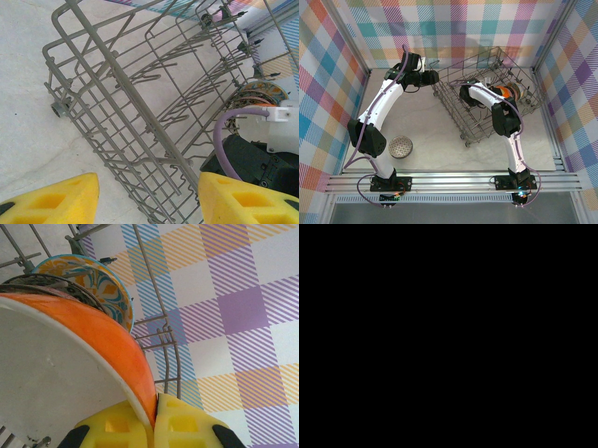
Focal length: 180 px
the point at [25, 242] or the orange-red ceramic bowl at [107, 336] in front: the orange-red ceramic bowl at [107, 336]
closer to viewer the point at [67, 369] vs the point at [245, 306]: the point at [67, 369]
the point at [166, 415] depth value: 6.9 cm
